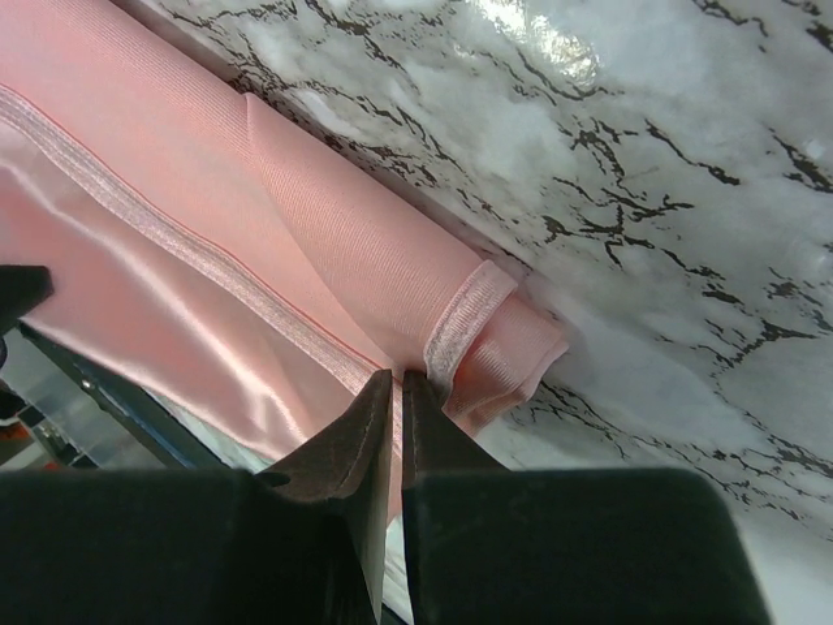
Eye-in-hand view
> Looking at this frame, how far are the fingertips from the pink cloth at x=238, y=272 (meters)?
0.064
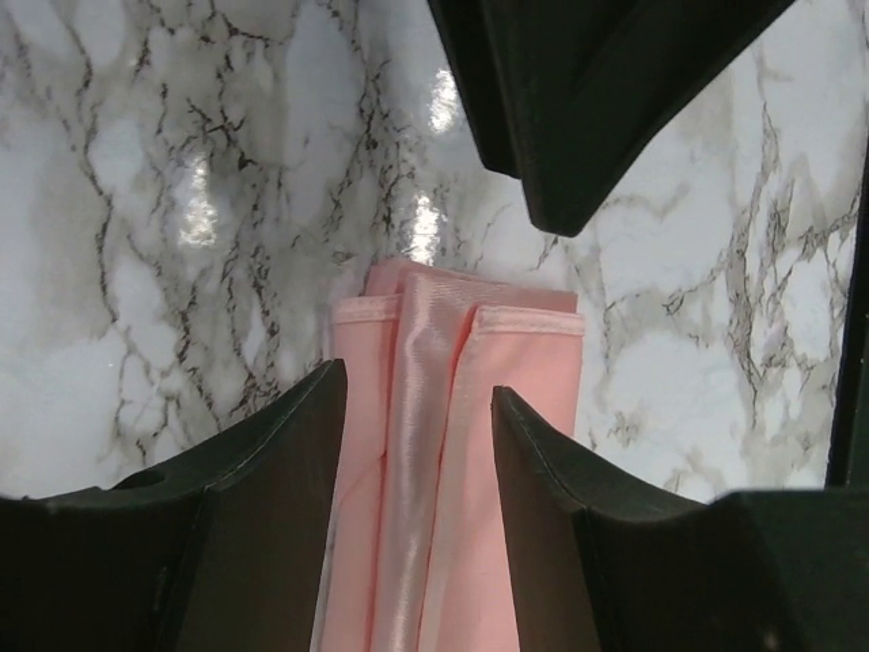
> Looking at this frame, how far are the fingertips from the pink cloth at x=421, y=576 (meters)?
0.068
